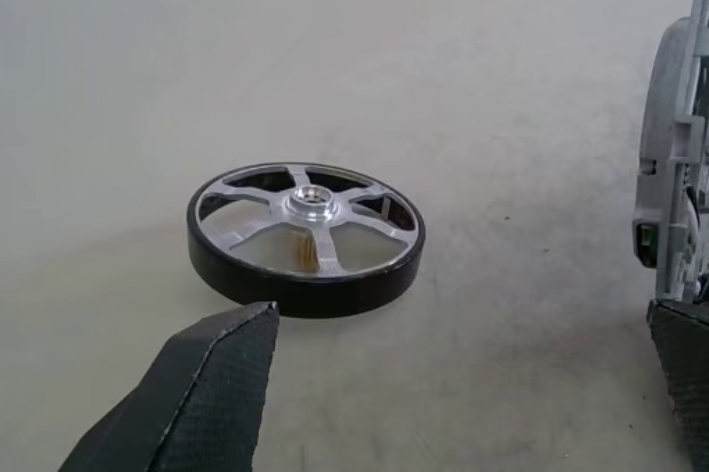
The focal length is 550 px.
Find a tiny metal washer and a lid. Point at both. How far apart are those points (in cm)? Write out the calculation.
Tiny metal washer: pixel (310, 199), depth ~ 18.8 cm
Lid: pixel (681, 146), depth ~ 10.6 cm
Gap in the image plane ~ 8.6 cm
Depth gap = 18.8 - 10.6 = 8.2 cm
Total distance = sqrt(gap in the image plane**2 + depth gap**2) = sqrt(8.6**2 + 8.2**2) = 11.9 cm
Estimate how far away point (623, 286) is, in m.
0.192
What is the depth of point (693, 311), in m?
0.090
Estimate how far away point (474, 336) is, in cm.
17.9
